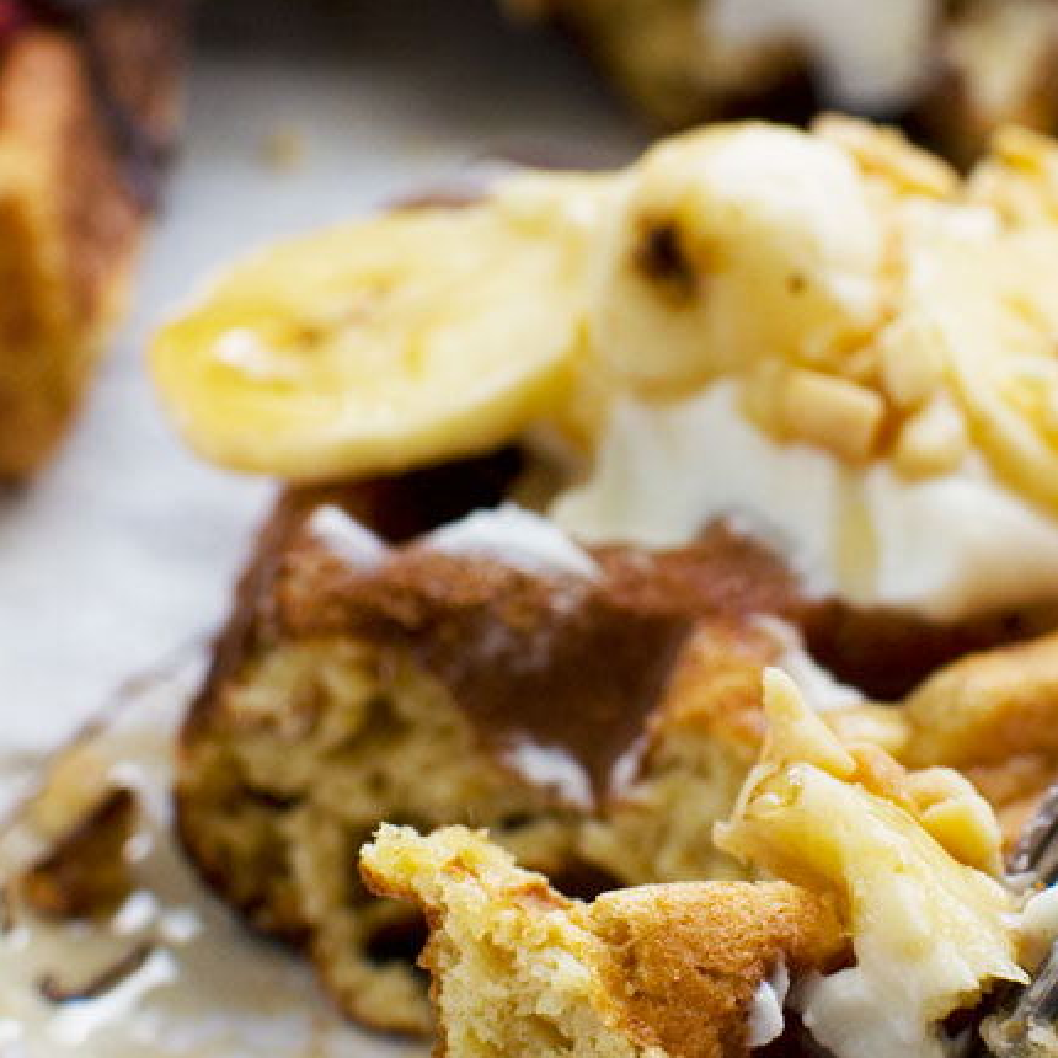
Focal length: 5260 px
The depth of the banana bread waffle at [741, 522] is 354mm.
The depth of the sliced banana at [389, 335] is 361mm.
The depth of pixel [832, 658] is 351mm.
